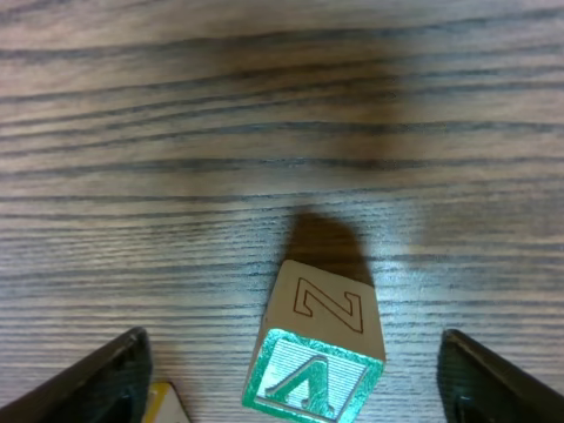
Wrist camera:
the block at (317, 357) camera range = 4 inches
